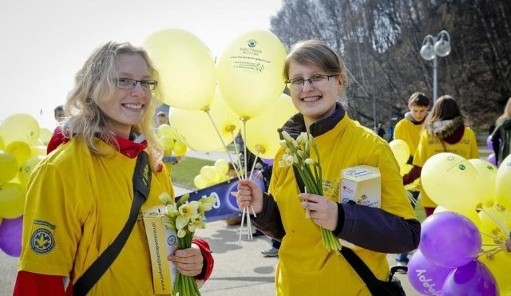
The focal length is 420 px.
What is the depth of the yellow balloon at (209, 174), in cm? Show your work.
Edge pixels: (199, 173), (216, 173)
Real size ≈ 30.9 cm
Size in pixels = 216 − 199 = 17 px
Distance from the camera = focal length × real size ÷ size in pixels = 420 × 30.9 ÷ 17 = 763.4 cm
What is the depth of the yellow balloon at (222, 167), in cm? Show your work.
Edge pixels: (221, 159), (221, 174)
Real size ≈ 27.4 cm
Size in pixels = 174 − 159 = 15 px
Distance from the camera = focal length × real size ÷ size in pixels = 420 × 27.4 ÷ 15 = 767.2 cm
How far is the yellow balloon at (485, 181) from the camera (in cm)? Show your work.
Edge pixels: (480, 159), (492, 205)
Real size ≈ 35.7 cm
Size in pixels = √((492 − 480)² + (205 − 159)²) = 48 px
Distance from the camera = focal length × real size ÷ size in pixels = 420 × 35.7 ÷ 48 = 312.4 cm
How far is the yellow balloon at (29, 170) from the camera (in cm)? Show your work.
Edge pixels: (42, 154), (22, 185)
Real size ≈ 36.0 cm
Size in pixels = √((42 − 22)² + (185 − 154)²) = 37 px
Distance from the camera = focal length × real size ÷ size in pixels = 420 × 36.0 ÷ 37 = 408.6 cm
